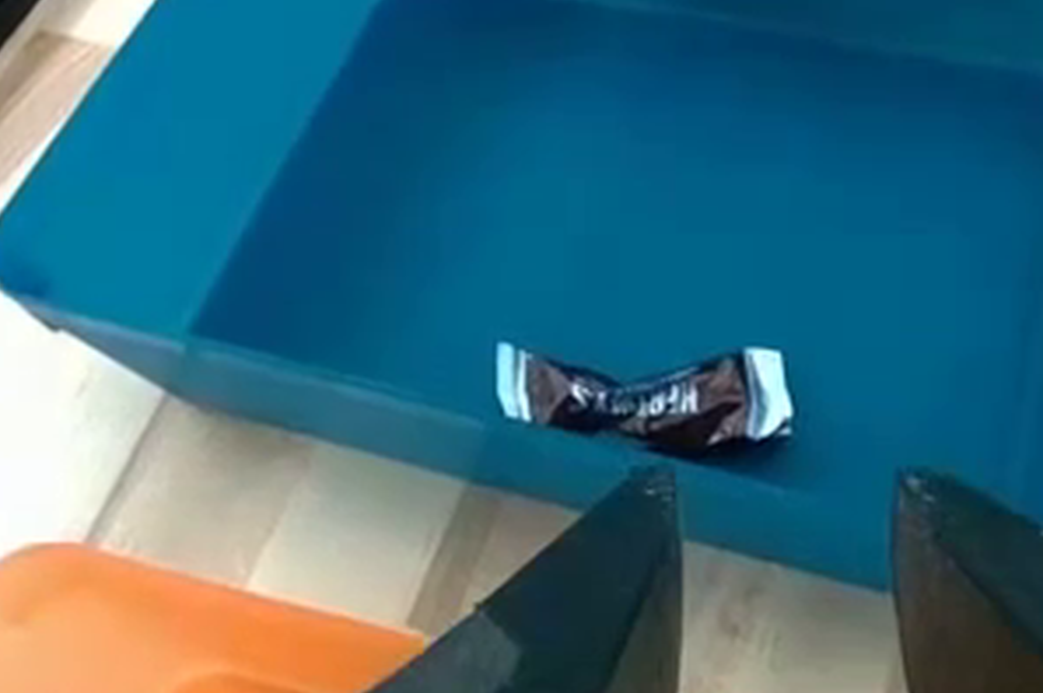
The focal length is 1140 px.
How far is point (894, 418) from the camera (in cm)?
29.2
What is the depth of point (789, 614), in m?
0.270
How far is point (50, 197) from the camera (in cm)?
27.6
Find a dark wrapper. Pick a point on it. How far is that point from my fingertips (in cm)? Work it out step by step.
Where the fingertips would meet: at (790, 514), depth ≈ 11.0 cm
Dark wrapper: at (645, 397), depth ≈ 28.3 cm
Ahead = object depth - fingertip depth = 28.3 - 11.0 = 17.3 cm
Right of the fingertips ≈ -2.0 cm
Down from the fingertips ≈ 0.1 cm
Distance = sqrt(ahead^2 + right^2 + down^2) = sqrt(17.3^2 + (-2.0)^2 + 0.1^2) = 17.4 cm
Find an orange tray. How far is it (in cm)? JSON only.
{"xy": [257, 691], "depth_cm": 27.2}
